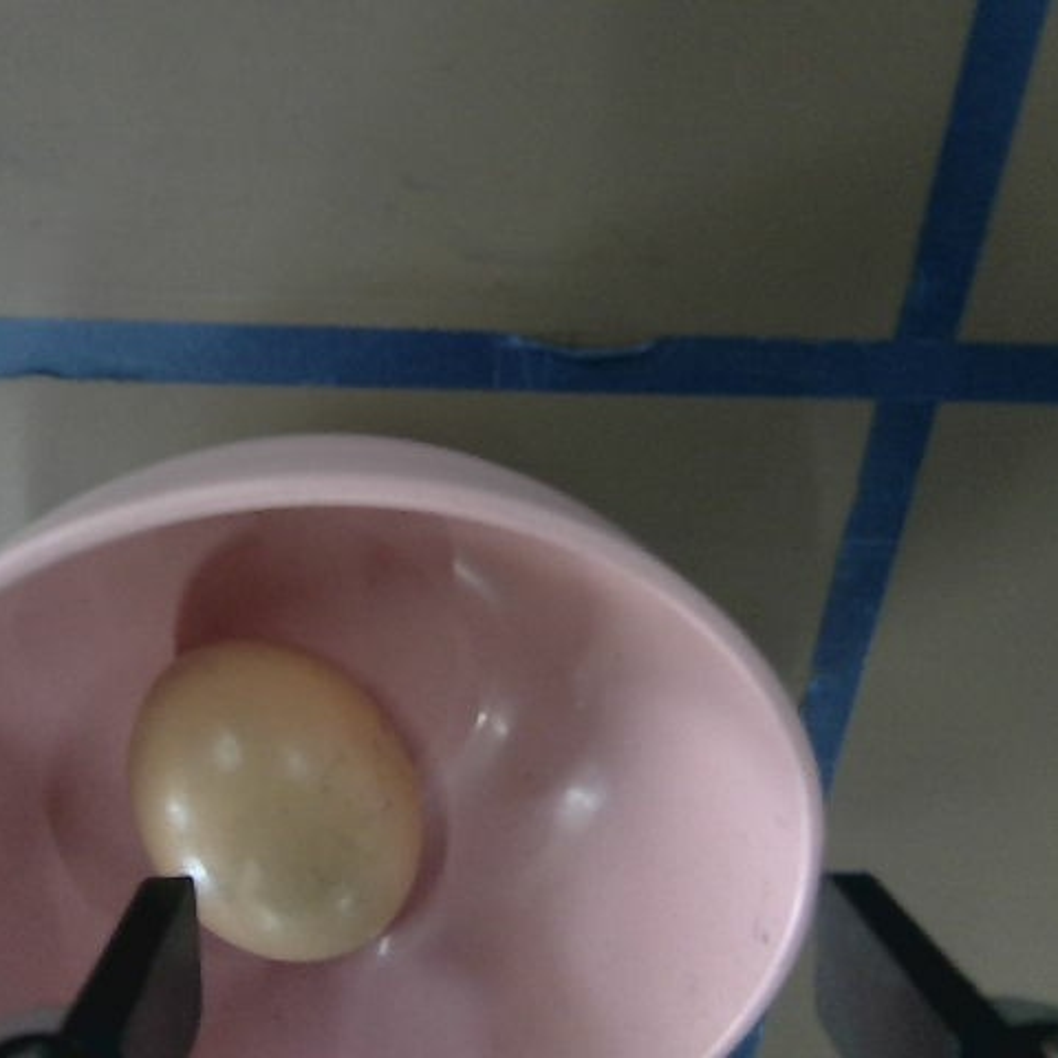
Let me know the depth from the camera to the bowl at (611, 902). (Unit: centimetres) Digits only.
16.7
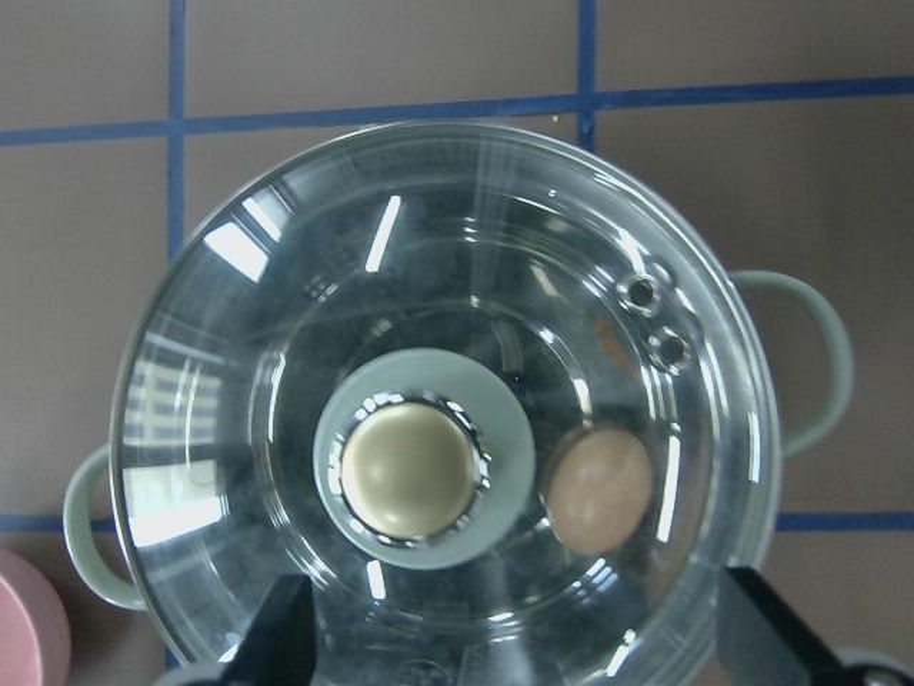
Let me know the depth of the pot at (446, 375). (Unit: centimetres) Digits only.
21.2
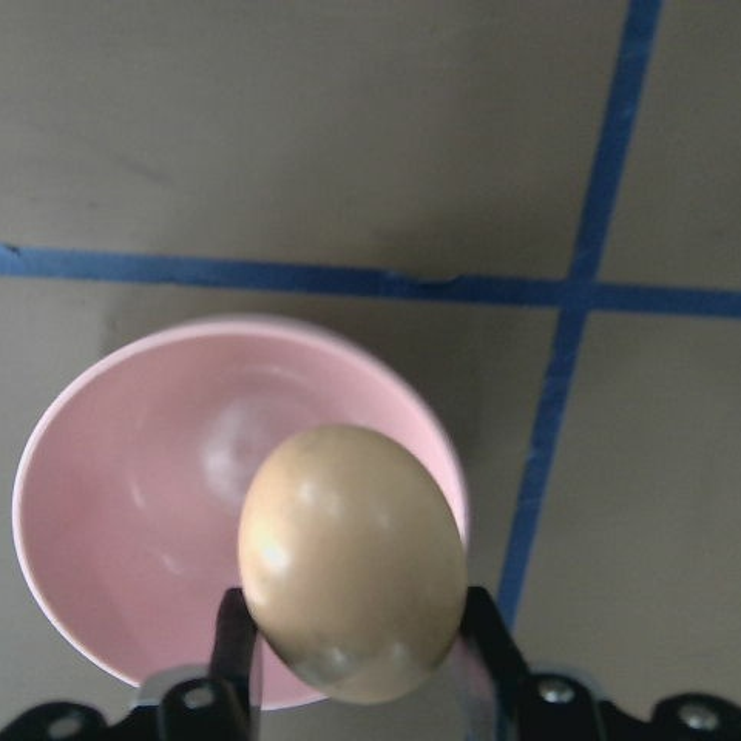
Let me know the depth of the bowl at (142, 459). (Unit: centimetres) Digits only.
24.5
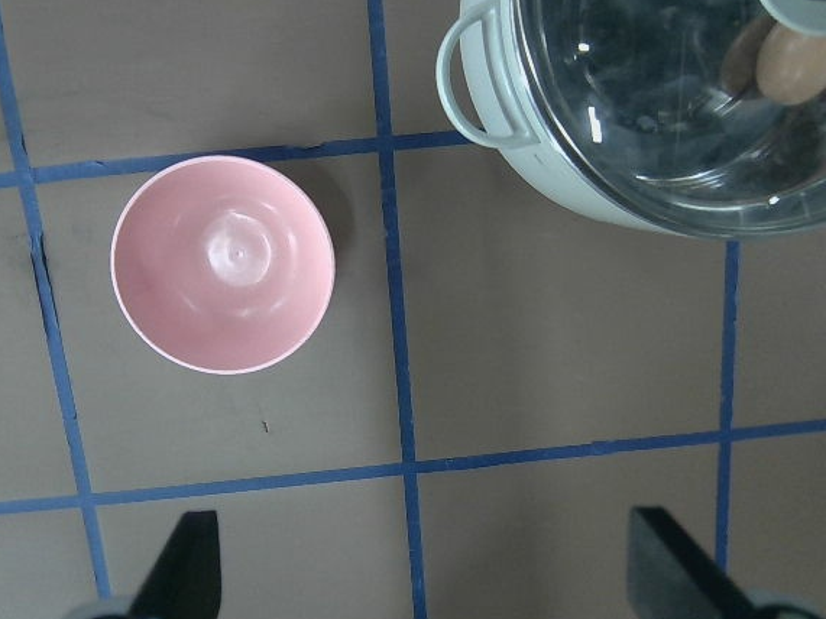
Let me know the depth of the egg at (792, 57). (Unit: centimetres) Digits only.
37.6
